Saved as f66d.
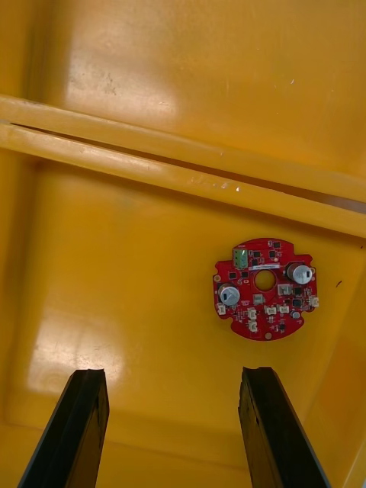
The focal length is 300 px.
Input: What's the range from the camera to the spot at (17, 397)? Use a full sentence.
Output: The depth of the spot at (17, 397) is 30 cm.
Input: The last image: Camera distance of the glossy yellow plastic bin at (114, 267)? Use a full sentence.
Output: In camera coordinates, the glossy yellow plastic bin at (114, 267) has a depth of 27 cm.
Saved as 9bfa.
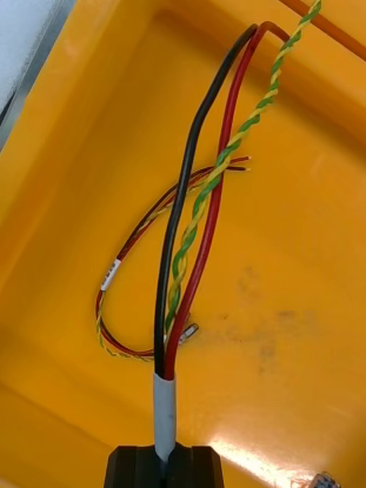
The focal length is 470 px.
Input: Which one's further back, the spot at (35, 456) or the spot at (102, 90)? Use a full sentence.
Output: As for the spot at (35, 456) and the spot at (102, 90), the farther away is the spot at (35, 456).
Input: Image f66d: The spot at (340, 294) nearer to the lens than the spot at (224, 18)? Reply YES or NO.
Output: NO
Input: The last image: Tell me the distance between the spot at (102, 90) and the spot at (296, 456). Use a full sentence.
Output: Taking depth into account, the spot at (102, 90) and the spot at (296, 456) are 27 cm apart.
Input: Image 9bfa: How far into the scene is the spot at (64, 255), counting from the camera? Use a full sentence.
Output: The distance between the lens and the spot at (64, 255) is 29 cm.
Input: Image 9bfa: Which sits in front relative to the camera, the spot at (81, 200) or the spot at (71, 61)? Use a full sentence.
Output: Measured from the camera, the closer of the spot at (81, 200) and the spot at (71, 61) is the spot at (71, 61).
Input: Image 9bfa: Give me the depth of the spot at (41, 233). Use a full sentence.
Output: The estimated depth of the spot at (41, 233) from the camera is 29 cm.
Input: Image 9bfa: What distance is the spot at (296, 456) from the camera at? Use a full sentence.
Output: The z-distance from the camera to the spot at (296, 456) is 33 cm.
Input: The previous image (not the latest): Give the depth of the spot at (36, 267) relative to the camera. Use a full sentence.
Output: From where the picture was taken, the spot at (36, 267) is about 27 cm away.
